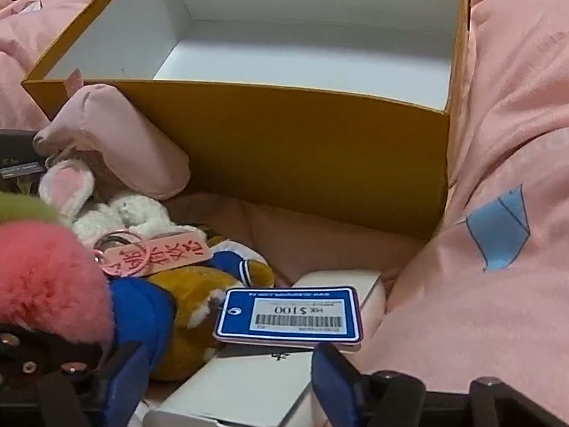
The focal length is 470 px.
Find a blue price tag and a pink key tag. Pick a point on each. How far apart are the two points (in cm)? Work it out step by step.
Blue price tag: at (289, 317), depth ≈ 19.2 cm
Pink key tag: at (152, 258), depth ≈ 22.6 cm
Gap across the image ≈ 6.7 cm
Depth gap = 22.6 − 19.2 = 3.4 cm
Distance = √(gap across the image² + depth gap²) = √(6.7² + 3.4²) = 7.5 cm
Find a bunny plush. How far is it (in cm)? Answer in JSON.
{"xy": [109, 208], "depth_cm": 26.2}
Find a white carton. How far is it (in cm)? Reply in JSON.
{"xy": [261, 404], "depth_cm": 15.5}
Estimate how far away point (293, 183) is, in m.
0.286
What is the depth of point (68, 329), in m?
0.160
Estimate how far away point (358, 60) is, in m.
0.378
